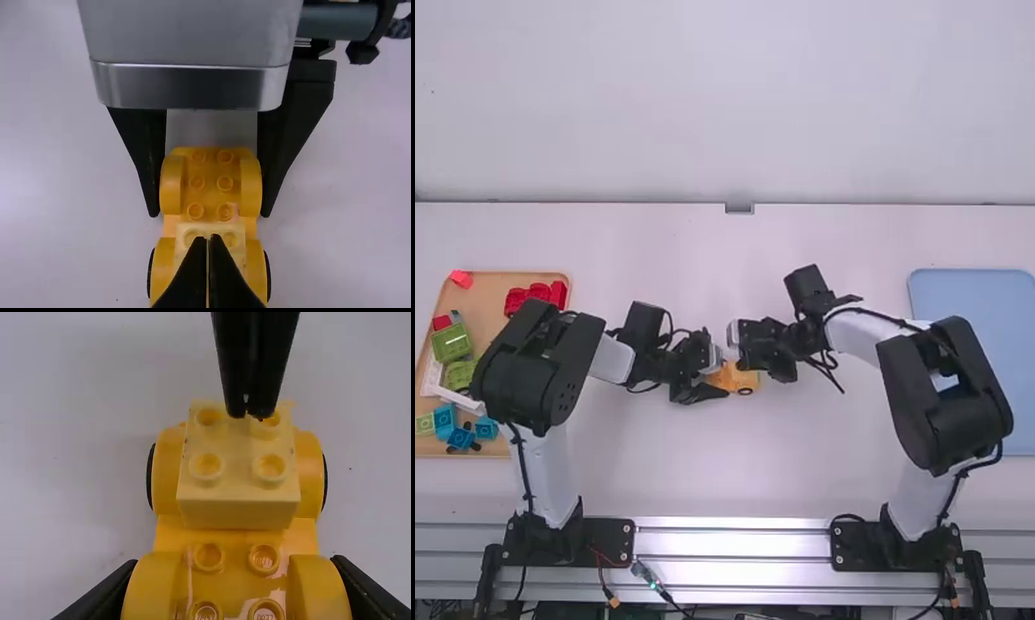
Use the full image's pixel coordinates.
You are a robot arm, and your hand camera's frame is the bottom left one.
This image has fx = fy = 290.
the pale yellow block at (237, 507) above/below tool axis (wrist cam): 2.7 centimetres up
depth to the pale yellow block at (237, 507): 8.2 centimetres
